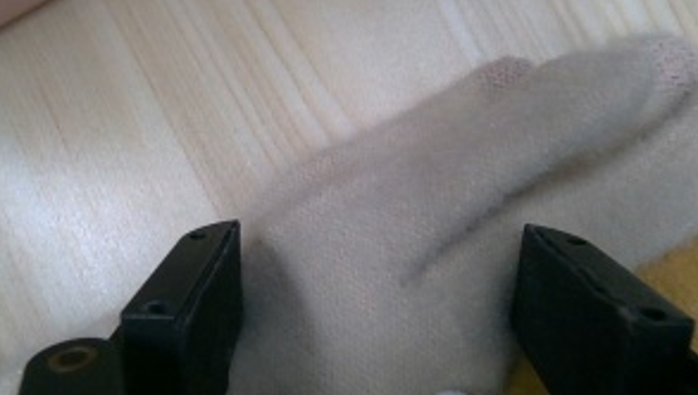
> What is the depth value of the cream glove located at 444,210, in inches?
Looks like 4.0 inches.
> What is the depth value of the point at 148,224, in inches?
Looks like 5.0 inches.
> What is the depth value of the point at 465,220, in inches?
Looks like 4.0 inches.
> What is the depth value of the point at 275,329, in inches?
Looks like 4.0 inches.
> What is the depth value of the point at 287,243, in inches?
Looks like 4.1 inches.
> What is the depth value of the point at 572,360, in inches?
Looks like 3.1 inches.
